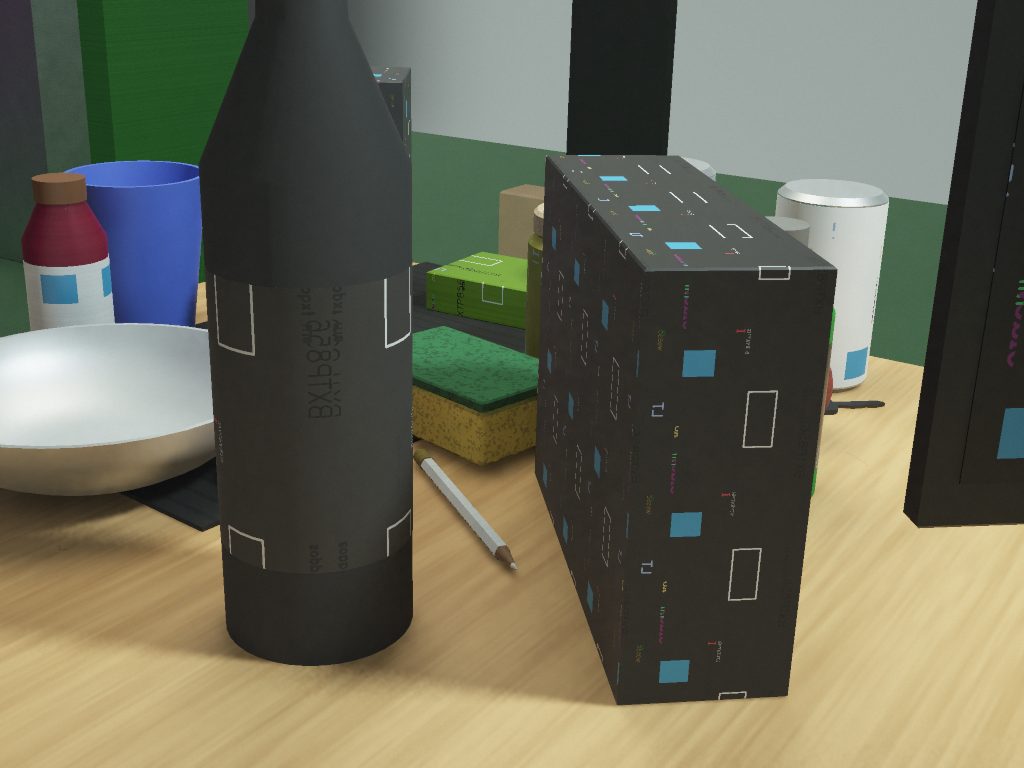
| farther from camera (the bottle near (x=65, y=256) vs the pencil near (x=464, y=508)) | the bottle |
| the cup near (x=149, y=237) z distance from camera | 80.1 centimeters |
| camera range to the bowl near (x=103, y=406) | 70.4 centimeters |
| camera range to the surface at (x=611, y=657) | 47.3 centimeters |
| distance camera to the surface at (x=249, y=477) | 46.4 centimeters |
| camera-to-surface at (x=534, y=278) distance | 75.3 centimeters |
